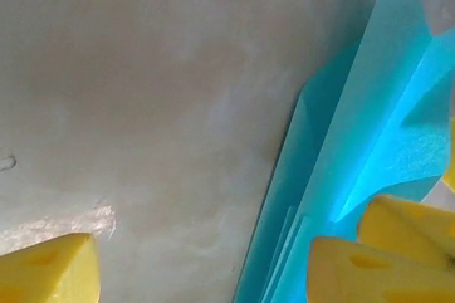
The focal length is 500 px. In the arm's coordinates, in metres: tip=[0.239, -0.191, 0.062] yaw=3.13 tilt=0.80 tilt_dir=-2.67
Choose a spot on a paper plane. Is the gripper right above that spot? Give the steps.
Paper plane: at (358, 151)
Spot straight below the gripper: (76, 192)
Gap right in the picture ≈ 0.120 m
Gap up in the picture ≈ -0.008 m, ignoring height (the point only appears above the landing spot because of the viewpoint)
Picture right, in the arm's axes = (cos(yaw), sin(yaw)) = (cos(3.13), sin(3.13)) = (-1.000, 0.012)
Picture up, in the arm's axes = (-sin(yaw), cos(yaw)) = (-0.012, -1.000)
Move = gap right × picture right + gap up × picture up = 0.120 × (-1.000, 0.012) + (-0.008) × (-0.012, -1.000) = (-0.120, 0.009) m
Goal = tip + move = (0.239, -0.191) + (-0.120, 0.009) = (0.119, -0.182) m
Distance to move = √((-0.120)² + 0.009²) = 0.120 m
Lined up (within 0.02 m)? 0.120 ≥ 0.02, so no
